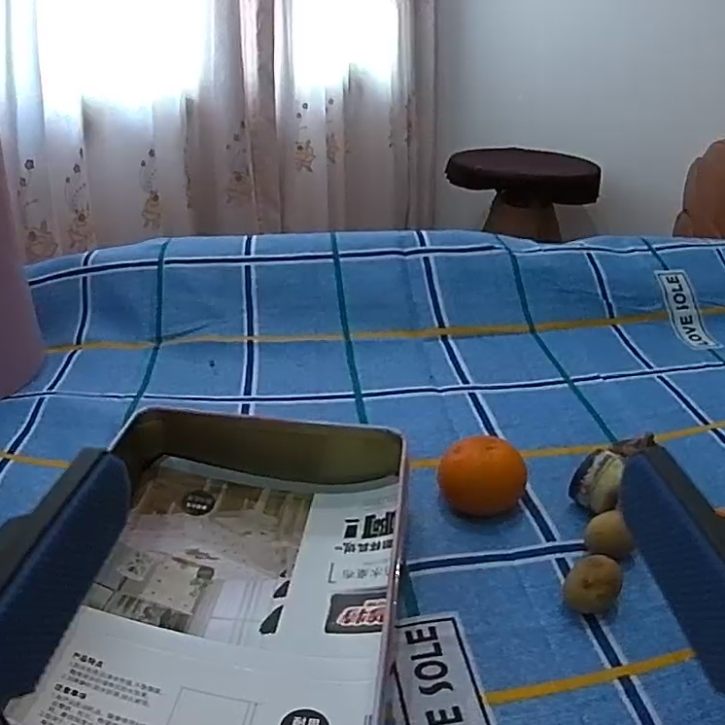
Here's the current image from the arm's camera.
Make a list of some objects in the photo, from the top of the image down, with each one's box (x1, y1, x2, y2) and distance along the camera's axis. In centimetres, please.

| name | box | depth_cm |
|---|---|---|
| dark brown round stool | [445, 147, 602, 242] | 209.7 |
| orange fruit | [437, 435, 527, 517] | 29.0 |
| small brown round fruit | [583, 509, 635, 561] | 25.8 |
| small brown round fruit | [562, 554, 623, 615] | 22.4 |

